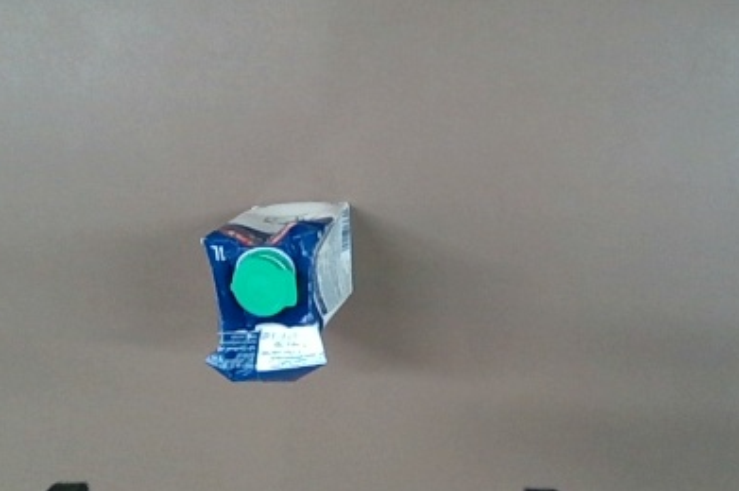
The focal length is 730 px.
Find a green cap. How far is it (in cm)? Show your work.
Position in the image: (263, 284)
Opposite edges: (264, 248), (264, 316)
Size in pixels = 316 - 248 = 68 px
Real size: about 3.4 cm
Distance = focal length * real size / size in pixels = 730 * 3.4 / 68 = 36.5 cm
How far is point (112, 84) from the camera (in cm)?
55.0
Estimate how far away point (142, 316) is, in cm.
57.5
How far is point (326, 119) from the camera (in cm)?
54.6
